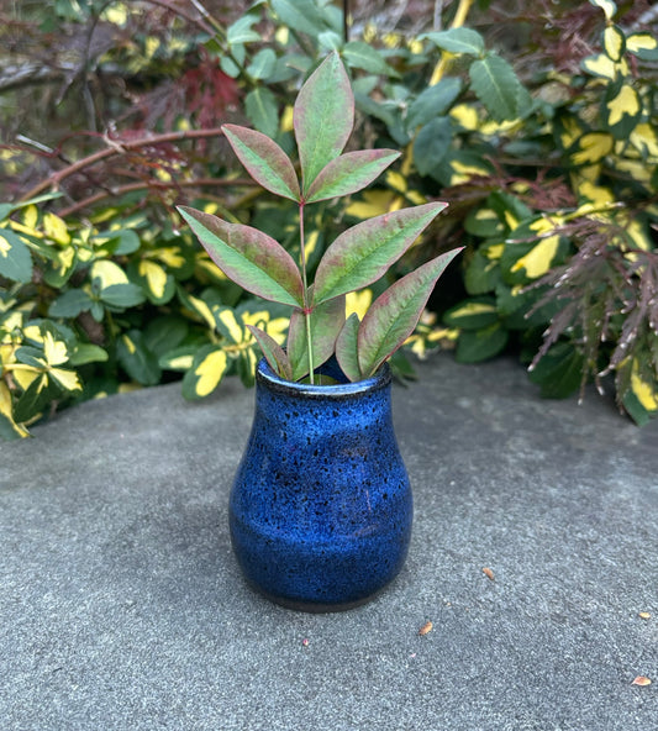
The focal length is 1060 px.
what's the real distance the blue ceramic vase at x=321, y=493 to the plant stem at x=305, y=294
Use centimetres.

approx 7.7 centimetres

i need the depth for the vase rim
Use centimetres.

39.9 centimetres, roughly.

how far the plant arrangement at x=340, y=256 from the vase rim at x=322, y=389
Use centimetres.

~5.2 centimetres

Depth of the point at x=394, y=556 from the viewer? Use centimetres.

The point at x=394, y=556 sits about 42.1 centimetres away.

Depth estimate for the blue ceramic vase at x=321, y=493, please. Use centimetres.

The blue ceramic vase at x=321, y=493 sits about 40.6 centimetres away.

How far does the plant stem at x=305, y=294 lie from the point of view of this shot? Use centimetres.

Approximately 41.6 centimetres.

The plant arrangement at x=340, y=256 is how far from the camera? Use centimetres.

40.9 centimetres.

